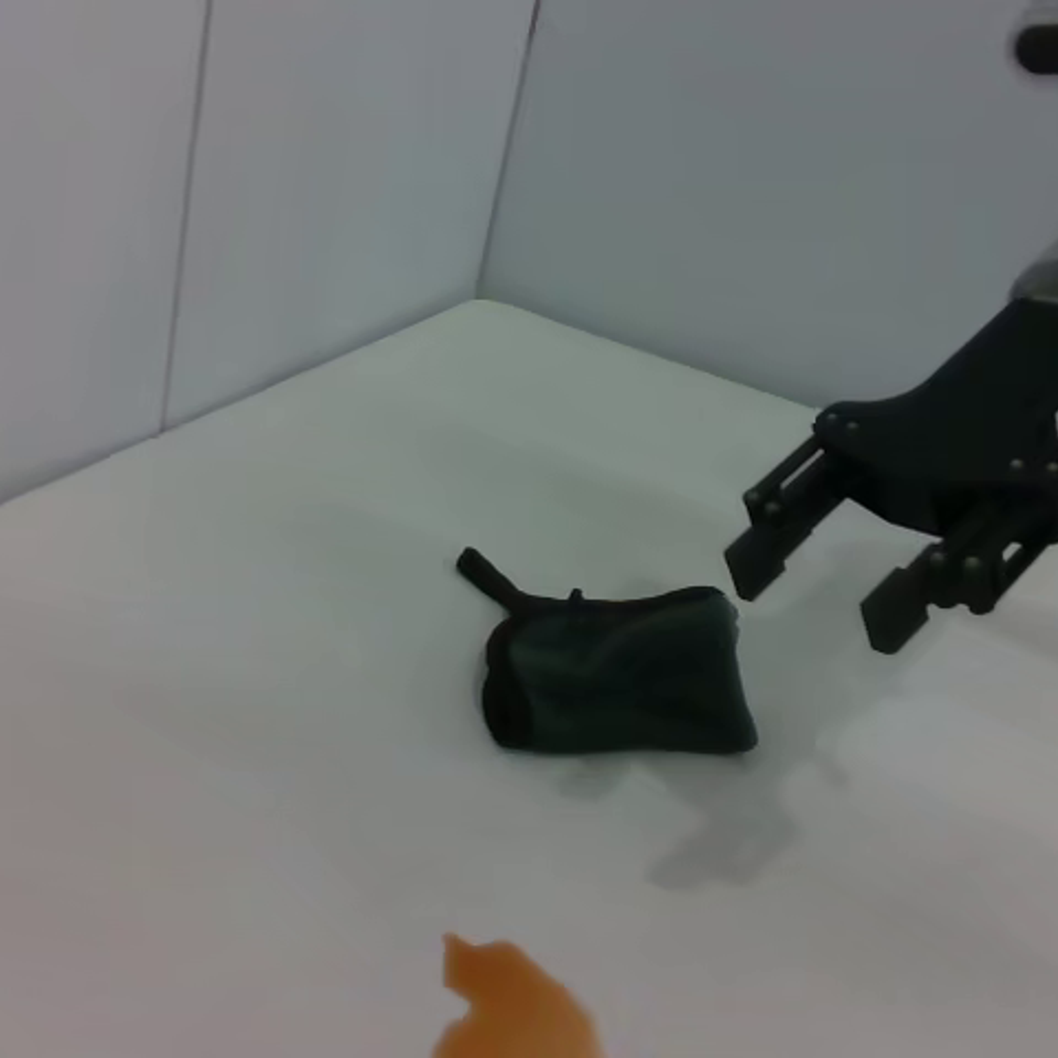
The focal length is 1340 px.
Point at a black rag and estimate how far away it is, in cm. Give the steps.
Location: (620, 673)
Edges: (486, 651), (735, 651)
Span in pixels = 735 − 486 = 249 px
Physical span ≈ 10.1 cm
Distance = focal length × physical span / span in pixels = 1340 × 10.1 / 249 = 54.4 cm
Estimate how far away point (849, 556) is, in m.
0.731
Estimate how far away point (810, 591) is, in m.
0.683
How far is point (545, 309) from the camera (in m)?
0.987
